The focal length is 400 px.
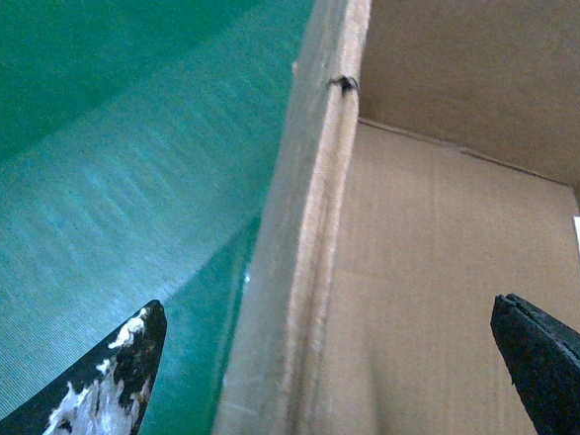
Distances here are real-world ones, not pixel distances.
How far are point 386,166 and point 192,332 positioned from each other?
0.685 ft

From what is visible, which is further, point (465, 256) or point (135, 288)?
point (465, 256)

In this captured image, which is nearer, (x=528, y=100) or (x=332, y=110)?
(x=332, y=110)

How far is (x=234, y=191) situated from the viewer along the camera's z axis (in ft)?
1.055

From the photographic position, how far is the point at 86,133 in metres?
0.313

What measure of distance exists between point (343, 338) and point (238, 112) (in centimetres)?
21.0

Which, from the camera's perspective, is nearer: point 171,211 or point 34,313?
point 34,313

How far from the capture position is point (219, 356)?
269 mm

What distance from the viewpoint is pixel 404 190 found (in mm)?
342

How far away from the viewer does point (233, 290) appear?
29.0cm

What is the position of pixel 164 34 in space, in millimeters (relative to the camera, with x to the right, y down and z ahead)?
(-115, -169, 370)

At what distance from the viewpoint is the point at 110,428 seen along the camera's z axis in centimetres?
7.6

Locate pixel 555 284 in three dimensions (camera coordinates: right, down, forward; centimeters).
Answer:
(23.3, 5.9, 34.1)

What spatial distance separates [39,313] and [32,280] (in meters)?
0.023

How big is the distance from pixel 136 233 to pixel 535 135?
1.109 feet

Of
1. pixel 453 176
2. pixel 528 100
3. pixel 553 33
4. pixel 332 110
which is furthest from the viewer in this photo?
pixel 453 176

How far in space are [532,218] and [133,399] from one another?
1.256 ft

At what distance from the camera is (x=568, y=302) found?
336 mm

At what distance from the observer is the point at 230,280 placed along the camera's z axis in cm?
29.2

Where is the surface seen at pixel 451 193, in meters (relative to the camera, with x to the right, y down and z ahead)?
(0.144, -0.022, 0.352)

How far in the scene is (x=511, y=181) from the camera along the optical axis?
37.5cm

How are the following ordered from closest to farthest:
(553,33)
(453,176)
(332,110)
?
(332,110)
(553,33)
(453,176)

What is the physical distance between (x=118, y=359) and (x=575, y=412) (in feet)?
0.294
